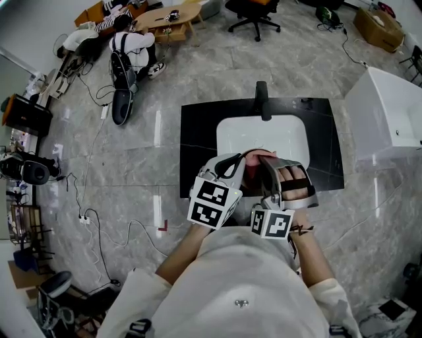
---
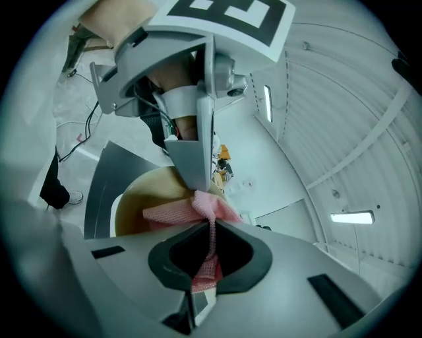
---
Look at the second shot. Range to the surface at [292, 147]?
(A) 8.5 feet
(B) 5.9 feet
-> (A)
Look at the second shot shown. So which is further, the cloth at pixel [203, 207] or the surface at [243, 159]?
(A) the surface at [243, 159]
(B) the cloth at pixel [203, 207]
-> (A)
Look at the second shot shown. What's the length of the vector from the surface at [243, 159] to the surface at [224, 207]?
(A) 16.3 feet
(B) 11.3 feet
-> (B)
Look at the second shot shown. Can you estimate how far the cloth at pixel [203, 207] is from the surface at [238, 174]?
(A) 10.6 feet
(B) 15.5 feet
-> (A)
